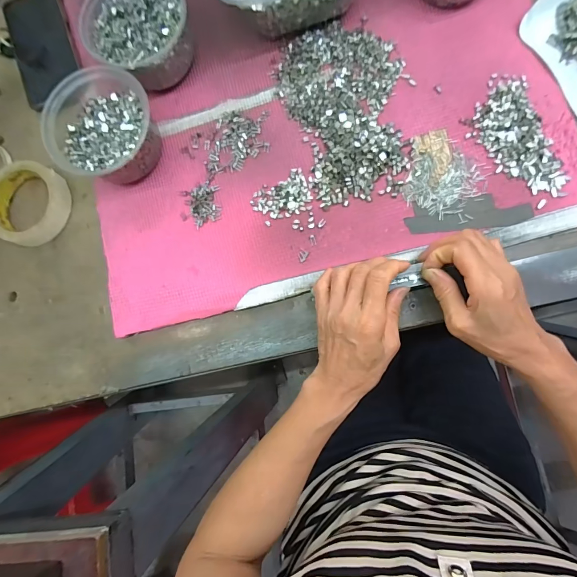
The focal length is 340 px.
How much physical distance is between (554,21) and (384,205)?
26.0 cm

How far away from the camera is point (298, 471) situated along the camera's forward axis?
312mm

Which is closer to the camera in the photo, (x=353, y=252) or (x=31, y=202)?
(x=353, y=252)

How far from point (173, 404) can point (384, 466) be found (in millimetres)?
748

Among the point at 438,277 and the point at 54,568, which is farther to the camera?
the point at 54,568

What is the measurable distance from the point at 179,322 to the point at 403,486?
11.97 inches

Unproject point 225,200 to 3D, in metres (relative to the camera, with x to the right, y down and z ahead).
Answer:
(-0.070, -0.098, 0.399)

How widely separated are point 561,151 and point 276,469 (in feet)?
1.380

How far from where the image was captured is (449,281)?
30.1cm

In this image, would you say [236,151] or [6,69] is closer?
[236,151]

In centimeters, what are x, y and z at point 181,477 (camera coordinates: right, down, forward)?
(-18.8, 33.4, 59.7)

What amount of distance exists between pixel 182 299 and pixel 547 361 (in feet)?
1.174

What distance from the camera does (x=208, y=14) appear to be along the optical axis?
1.422 ft

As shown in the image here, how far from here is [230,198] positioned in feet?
1.305

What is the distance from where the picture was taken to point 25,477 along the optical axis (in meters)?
0.611

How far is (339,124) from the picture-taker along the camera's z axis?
378mm

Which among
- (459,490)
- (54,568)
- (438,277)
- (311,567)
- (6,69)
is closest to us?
(311,567)

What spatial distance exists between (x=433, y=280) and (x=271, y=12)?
1.060 ft

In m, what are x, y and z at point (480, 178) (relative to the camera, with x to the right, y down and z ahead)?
(0.198, -0.113, 0.350)

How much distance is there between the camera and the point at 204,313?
1.265 feet

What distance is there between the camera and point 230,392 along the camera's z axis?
947 mm

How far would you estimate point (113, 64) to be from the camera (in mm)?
384

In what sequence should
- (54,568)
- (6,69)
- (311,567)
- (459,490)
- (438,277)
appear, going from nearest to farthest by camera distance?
(311,567), (438,277), (459,490), (54,568), (6,69)
